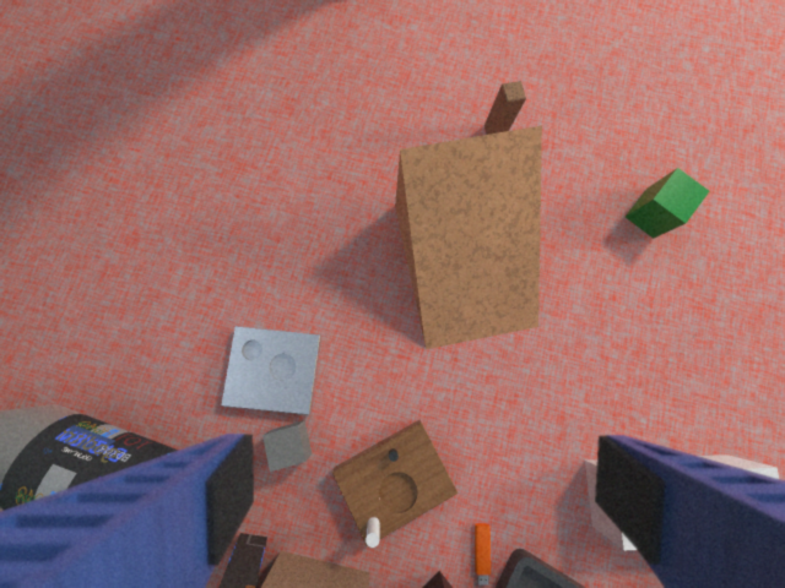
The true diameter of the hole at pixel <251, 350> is 0.6 inches.
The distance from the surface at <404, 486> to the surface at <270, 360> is 5.3 inches.
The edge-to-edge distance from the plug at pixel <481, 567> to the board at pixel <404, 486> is 1.1 inches.
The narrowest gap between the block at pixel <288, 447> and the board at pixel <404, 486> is 0.8 inches.
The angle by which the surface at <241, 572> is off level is 90 deg.
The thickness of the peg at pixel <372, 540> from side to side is 0.3 inches.
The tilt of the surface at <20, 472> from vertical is 84 deg.
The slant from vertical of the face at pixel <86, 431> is 22 deg.
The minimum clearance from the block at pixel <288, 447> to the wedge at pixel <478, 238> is 4.2 inches.
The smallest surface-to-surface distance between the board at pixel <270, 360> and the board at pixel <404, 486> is 1.7 inches.
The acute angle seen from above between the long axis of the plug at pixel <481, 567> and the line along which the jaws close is 89 deg.
